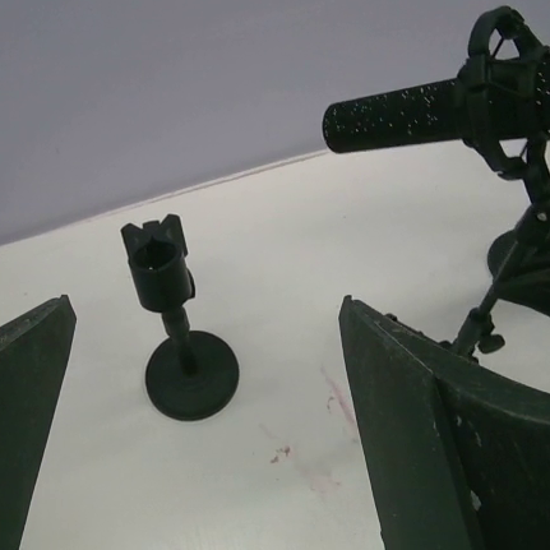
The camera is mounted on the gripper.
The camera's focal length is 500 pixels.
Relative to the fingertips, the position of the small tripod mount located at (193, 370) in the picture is lower.
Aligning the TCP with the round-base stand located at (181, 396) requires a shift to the left.
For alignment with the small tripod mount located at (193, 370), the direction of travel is left.
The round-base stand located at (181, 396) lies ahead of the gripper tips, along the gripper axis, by 15.3 centimeters.
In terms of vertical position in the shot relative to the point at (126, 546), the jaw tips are further up.
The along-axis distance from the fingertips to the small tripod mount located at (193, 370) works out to 18.1 centimeters.
